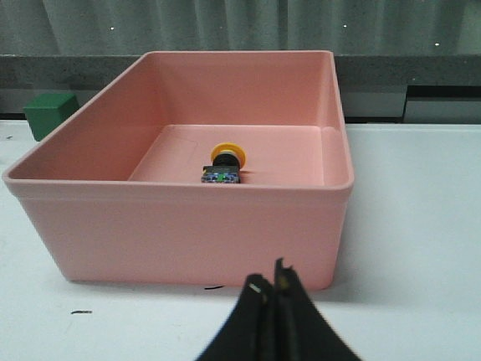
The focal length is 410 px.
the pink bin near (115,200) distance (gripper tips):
196mm
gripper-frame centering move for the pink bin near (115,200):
105mm to the left, 34mm down
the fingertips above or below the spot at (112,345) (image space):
above
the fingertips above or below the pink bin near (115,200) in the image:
below
